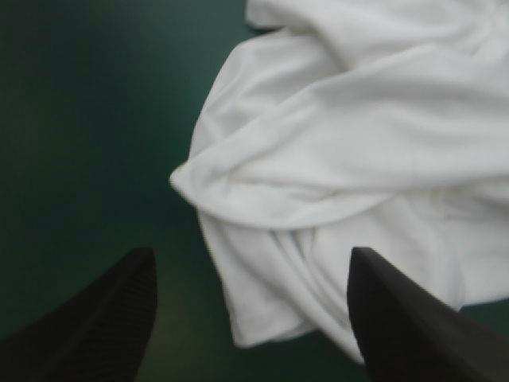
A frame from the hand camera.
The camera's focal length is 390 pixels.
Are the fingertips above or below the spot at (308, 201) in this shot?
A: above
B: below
B
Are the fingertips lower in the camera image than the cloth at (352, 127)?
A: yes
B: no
A
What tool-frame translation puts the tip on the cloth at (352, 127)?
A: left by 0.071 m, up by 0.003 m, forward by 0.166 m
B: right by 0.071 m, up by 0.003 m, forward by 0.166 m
B
